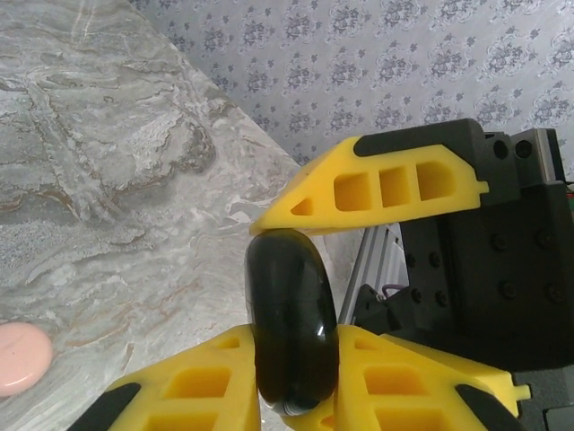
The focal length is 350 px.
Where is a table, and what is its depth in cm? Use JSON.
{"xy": [108, 180], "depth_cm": 39.3}
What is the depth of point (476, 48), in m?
0.54
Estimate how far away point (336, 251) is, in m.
0.60
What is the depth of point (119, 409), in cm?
5.4
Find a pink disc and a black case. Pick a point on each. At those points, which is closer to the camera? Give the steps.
Pink disc: pixel (18, 358), depth ≈ 24.7 cm
Black case: pixel (287, 287), depth ≈ 7.4 cm
Comparison: 7.4 < 24.7
Answer: black case
